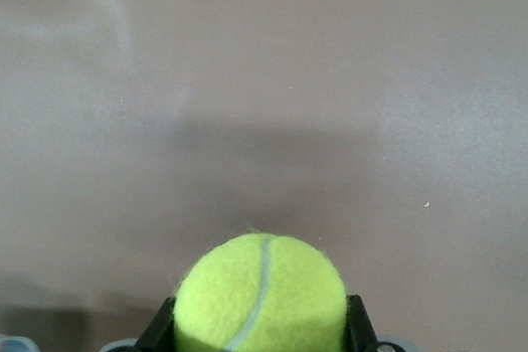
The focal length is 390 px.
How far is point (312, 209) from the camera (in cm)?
39.0
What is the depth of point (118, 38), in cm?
42.6
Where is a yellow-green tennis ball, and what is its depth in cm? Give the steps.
Position in the image: (260, 305)
Edge pixels: (174, 321), (344, 321)
Span in the image = 344 - 174 = 170 px
True span ~ 6.0 cm
Depth = focal length * true span / span in the image = 390 * 6.0 / 170 = 13.8 cm
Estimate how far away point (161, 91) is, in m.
0.418
